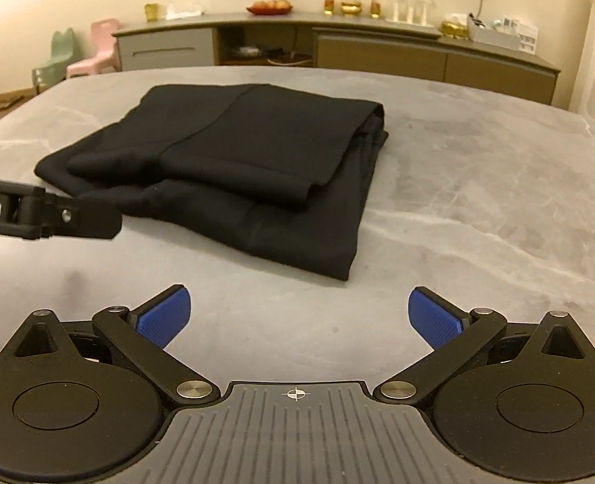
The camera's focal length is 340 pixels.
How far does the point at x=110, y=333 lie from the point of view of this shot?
Approximately 76 mm.
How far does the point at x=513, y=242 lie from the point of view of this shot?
Approximately 242 mm.
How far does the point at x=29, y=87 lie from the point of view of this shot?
Approximately 2119 mm.
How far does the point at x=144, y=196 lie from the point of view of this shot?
Approximately 254 mm.
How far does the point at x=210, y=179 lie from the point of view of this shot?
Approximately 254 mm.
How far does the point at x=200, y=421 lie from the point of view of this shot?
Approximately 53 mm.
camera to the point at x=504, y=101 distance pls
It's roughly 509 mm from the lens.
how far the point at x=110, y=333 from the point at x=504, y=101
Best guess: 662 mm.
